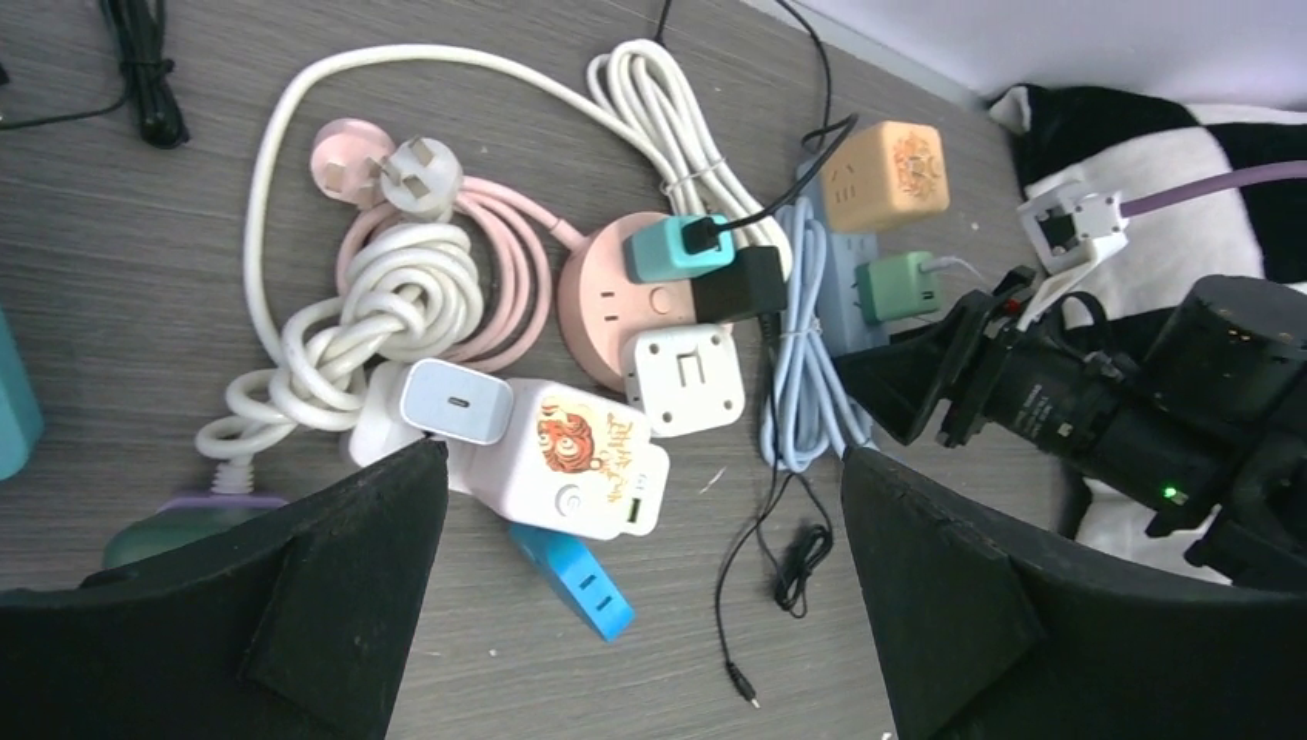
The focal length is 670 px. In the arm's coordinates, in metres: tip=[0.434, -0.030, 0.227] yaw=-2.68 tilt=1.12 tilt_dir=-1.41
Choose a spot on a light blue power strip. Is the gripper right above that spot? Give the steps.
Light blue power strip: pixel (851, 247)
Spot straight below the gripper: (426, 467)
Offset right in the picture ≈ 0.268 m
Offset up in the picture ≈ 0.153 m
Picture right, in the arm's axes = (cos(yaw), sin(yaw)) = (cos(-2.68), sin(-2.68)) = (-0.895, -0.445)
Picture up, in the arm's axes = (-sin(yaw), cos(yaw)) = (0.445, -0.895)
Move = offset right × picture right + offset up × picture up = 0.268 × (-0.895, -0.445) + 0.153 × (0.445, -0.895) = (-0.172, -0.256) m
Target = tip + move = (0.434, -0.030) + (-0.172, -0.256) = (0.262, -0.286) m
Length of the move = √((-0.172)² + (-0.256)²) = 0.308 m
Lined up (within 0.02 m)? 0.308 ≥ 0.02, so no
